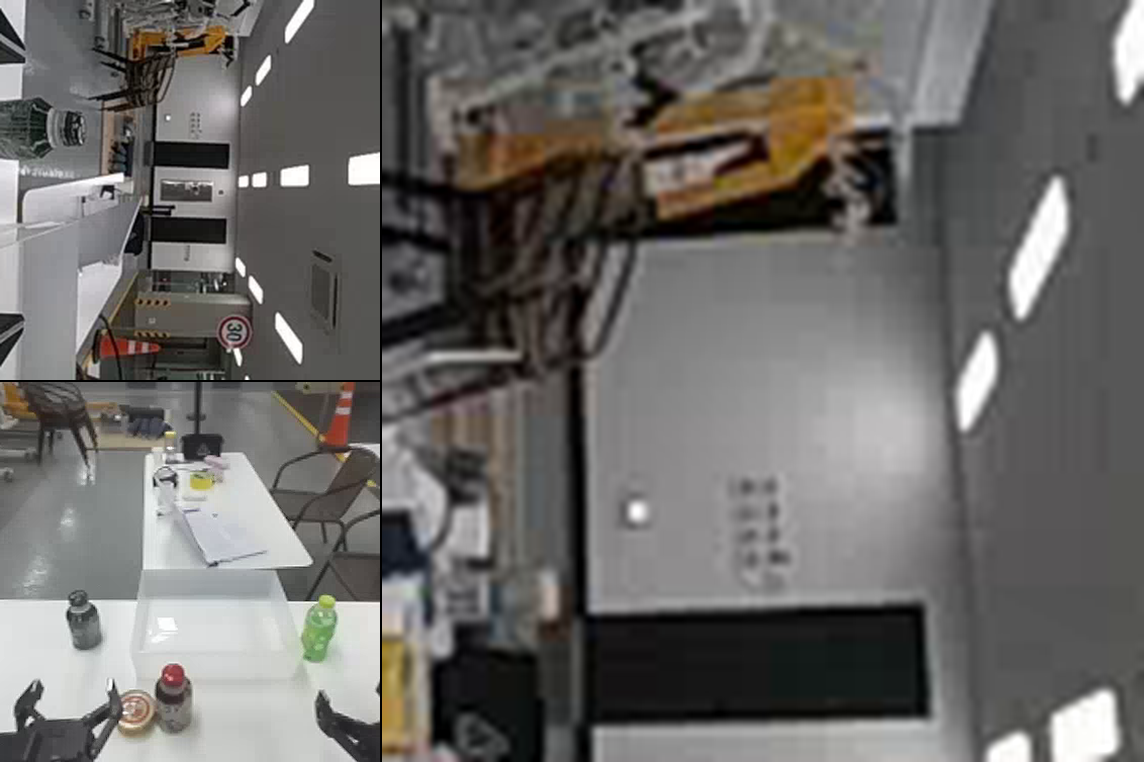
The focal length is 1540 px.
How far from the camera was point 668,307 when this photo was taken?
28.066 ft

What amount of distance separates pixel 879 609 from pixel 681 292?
2.03 m

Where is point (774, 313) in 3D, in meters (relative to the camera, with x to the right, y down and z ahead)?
(0.018, -0.353, 8.592)

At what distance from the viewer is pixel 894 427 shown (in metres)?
8.49

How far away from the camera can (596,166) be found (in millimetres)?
4339

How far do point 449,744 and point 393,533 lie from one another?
45.3 centimetres

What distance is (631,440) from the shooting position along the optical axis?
27.533 ft

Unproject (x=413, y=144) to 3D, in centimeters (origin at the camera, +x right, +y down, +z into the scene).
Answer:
(-119.5, -80.4, 517.5)

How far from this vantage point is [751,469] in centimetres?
841.5

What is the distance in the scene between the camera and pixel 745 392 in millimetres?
8497

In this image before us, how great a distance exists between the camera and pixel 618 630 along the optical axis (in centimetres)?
830.7

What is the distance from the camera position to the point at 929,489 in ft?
27.66

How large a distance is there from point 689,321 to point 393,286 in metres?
3.63

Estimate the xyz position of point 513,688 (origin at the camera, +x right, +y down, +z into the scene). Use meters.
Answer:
(-0.314, 0.384, 1.873)

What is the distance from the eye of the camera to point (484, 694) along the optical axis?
1.85m
